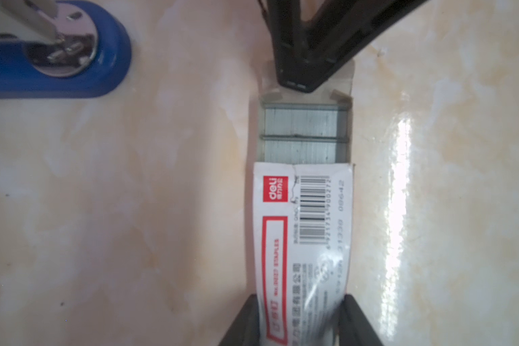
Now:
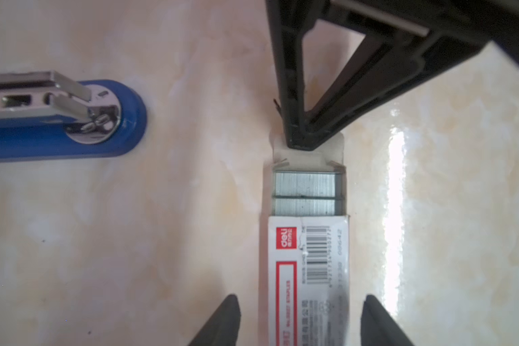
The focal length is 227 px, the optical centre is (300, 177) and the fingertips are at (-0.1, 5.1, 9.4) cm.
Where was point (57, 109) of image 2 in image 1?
[5, 13]
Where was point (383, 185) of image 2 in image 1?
[415, 146]
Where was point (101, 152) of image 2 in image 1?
[73, 89]
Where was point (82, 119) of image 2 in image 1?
[46, 39]
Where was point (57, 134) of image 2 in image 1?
[19, 62]
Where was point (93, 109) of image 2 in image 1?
[65, 36]
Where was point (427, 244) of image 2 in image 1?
[463, 216]
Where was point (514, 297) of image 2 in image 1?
out of view
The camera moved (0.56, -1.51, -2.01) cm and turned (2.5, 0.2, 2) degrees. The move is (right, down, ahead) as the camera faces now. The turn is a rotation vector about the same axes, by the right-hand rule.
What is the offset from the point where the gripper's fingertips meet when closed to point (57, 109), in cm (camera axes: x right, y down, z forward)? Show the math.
In image 1: (5, 13)
Lens distortion: small
Without the rotation = (5, 13) rotated by (-2.5, -0.2, -2) degrees = (6, 37)
Parallax in y = 37 − 109 = -72 px
Pixels from centre = 37 − 177 = -140 px
Depth = (focal length × move down − pixels from centre × move ahead) ÷ parallax = (227 × (-1.51) − (-140) × (-2.01)) ÷ (-72) = (-342.77 − 281.4) ÷ (-72) = -624.17 ÷ (-72) = 8.7 cm
Right of the camera = (x − centre x) × depth ÷ focal length = (57 − 300) × 8.7 ÷ 227 = -9.3 cm
Down from the camera = (y − centre y) × depth ÷ focal length = (109 − 177) × 8.7 ÷ 227 = -2.6 cm
From the fingertips = (right, down, depth) − fingertips = (-9.3, -2.6, 8.7) − (-0.1, 5.1, 9.4) = (-9.2, -7.7, -0.7) cm
If I closed now, would that point be between the fingertips? no
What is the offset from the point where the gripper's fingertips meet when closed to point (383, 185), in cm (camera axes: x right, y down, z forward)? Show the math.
In image 1: (415, 146)
Lens distortion: small
Without the rotation = (415, 146) rotated by (-2.5, -0.2, -2) degrees = (412, 152)
Parallax in y = 152 − 185 = -33 px
Pixels from centre = 152 − 177 = -25 px
Depth = (focal length × move down − pixels from centre × move ahead) ÷ parallax = (227 × (-1.51) − (-25) × (-2.01)) ÷ (-33) = (-342.77 − 50.25) ÷ (-33) = -393.02 ÷ (-33) = 11.9 cm
Right of the camera = (x − centre x) × depth ÷ focal length = (383 − 300) × 11.9 ÷ 227 = 4.4 cm
Down from the camera = (y − centre y) × depth ÷ focal length = (185 − 177) × 11.9 ÷ 227 = 0.4 cm
From the fingertips = (right, down, depth) − fingertips = (4.4, 0.4, 11.9) − (-0.1, 5.1, 9.4) = (4.5, -4.7, 2.5) cm
If I closed now, would that point be between the fingertips? no
